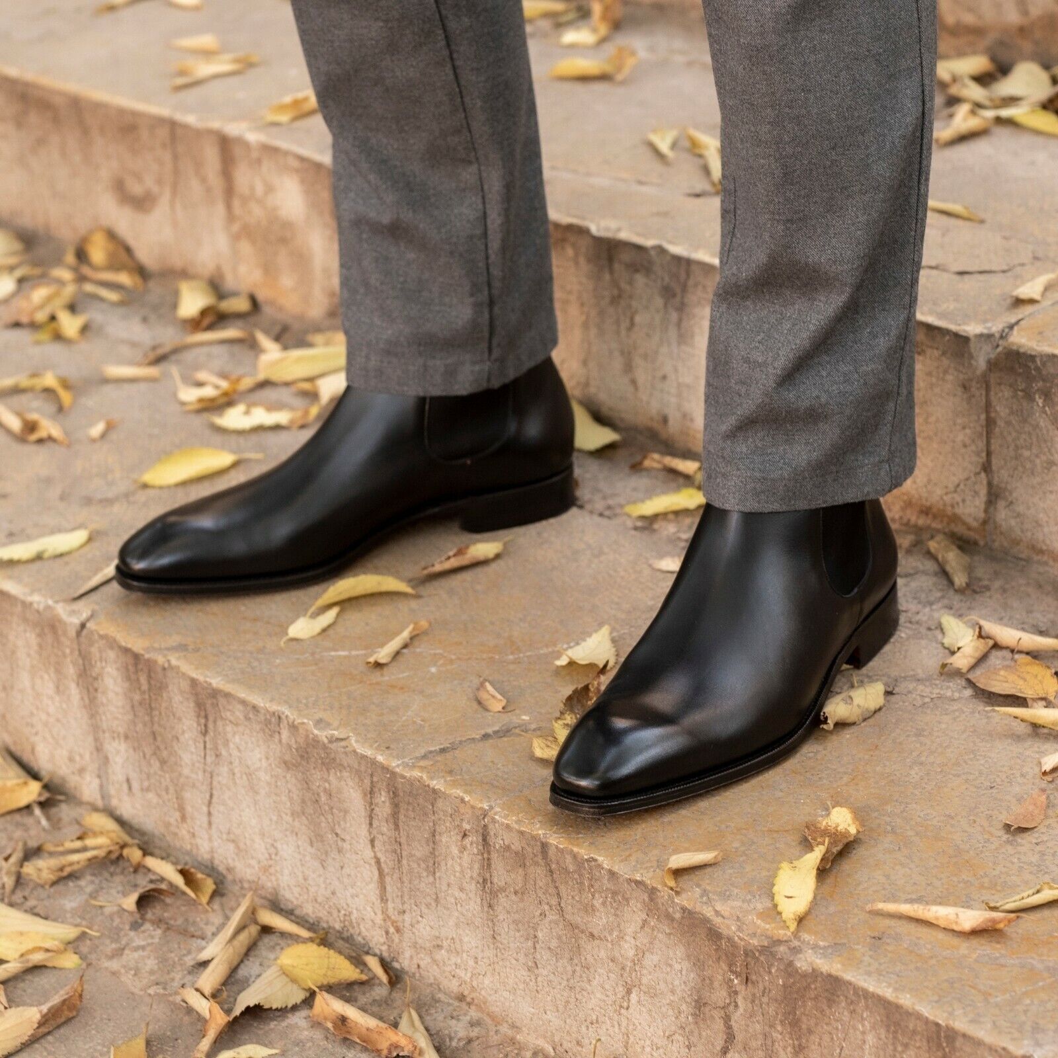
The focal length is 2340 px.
The object referred to as the black leather chelsea boot located at <368, 487> is roughly 0.9ft long.
Going straight from the boot heel located at <520, 505> to the black leather chelsea boot located at <368, 487> covers 0.4ft.
In real life, the leather sole located at <465, 511> is about 0.9ft long.
The straight-line distance between the leather sole located at <465, 511> and the leaf scattered on step located at <947, 916> is 1.5ft.
A ruler laid along the leaf scattered on step located at <947, 916> would read about 0.2ft.
